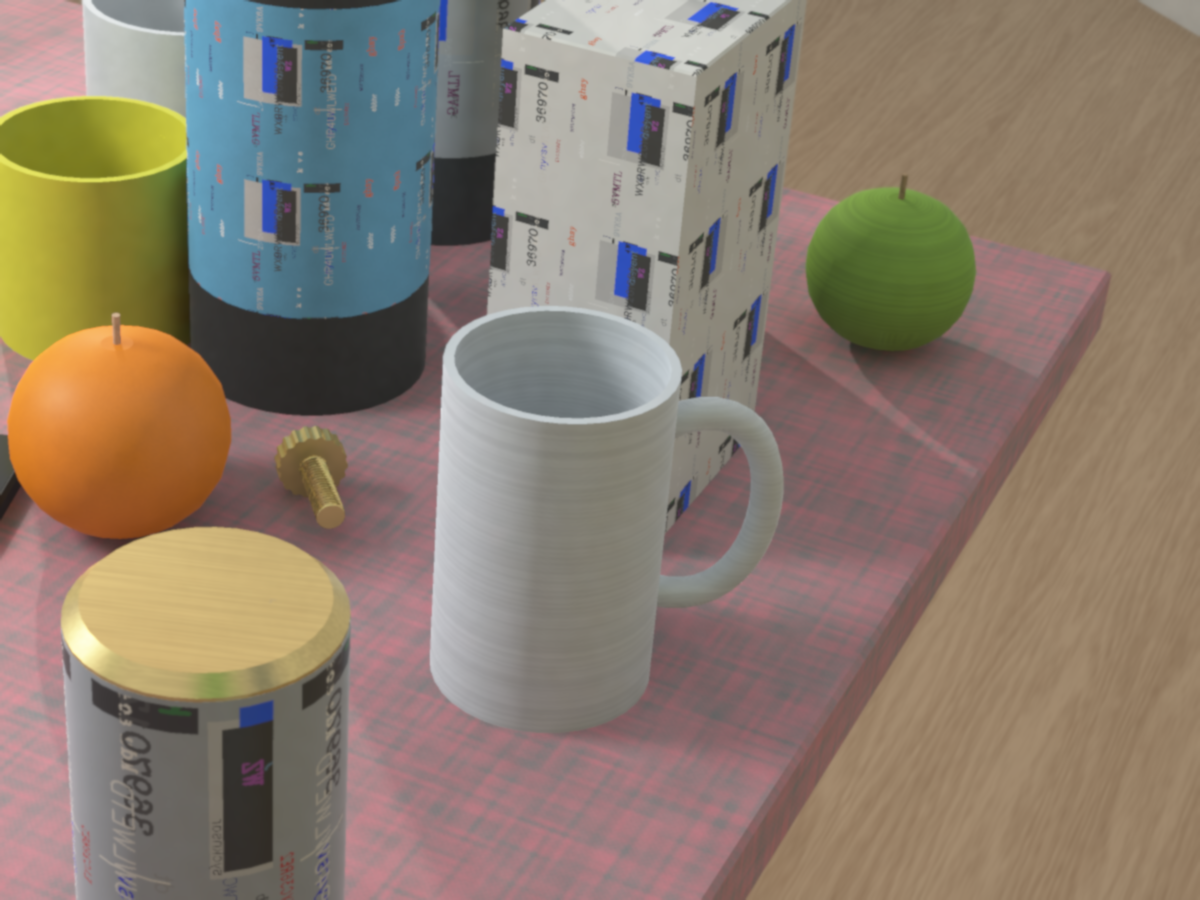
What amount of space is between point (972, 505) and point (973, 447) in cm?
2.6

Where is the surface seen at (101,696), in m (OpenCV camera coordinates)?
(-0.111, 0.055, 0.520)

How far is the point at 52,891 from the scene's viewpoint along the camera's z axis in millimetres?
626

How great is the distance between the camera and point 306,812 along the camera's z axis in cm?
54.5

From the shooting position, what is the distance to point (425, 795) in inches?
26.44

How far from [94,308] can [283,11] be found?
0.484 ft

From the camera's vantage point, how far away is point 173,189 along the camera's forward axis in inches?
33.19

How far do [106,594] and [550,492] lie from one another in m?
0.157

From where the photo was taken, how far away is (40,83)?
3.546 feet

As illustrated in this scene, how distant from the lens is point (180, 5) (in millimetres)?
1023

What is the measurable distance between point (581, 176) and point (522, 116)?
2.6 centimetres

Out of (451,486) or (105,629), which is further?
(451,486)

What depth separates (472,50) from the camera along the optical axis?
3.040 feet

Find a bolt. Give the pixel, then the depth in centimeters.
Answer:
(314,471), 78.3 centimeters

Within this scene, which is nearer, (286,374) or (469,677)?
(469,677)

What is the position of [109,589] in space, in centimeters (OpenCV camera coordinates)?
(-11.3, 3.2, 53.8)

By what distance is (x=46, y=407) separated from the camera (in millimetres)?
734
